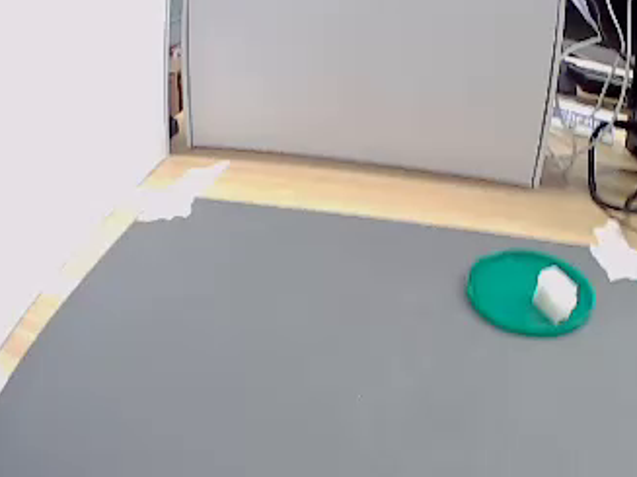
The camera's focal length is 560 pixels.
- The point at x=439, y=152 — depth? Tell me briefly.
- Its depth is about 47.9 centimeters.
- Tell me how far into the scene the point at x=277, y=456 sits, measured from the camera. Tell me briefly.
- It's about 23.3 centimeters away.
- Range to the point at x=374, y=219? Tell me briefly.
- About 41.6 centimeters from the camera.
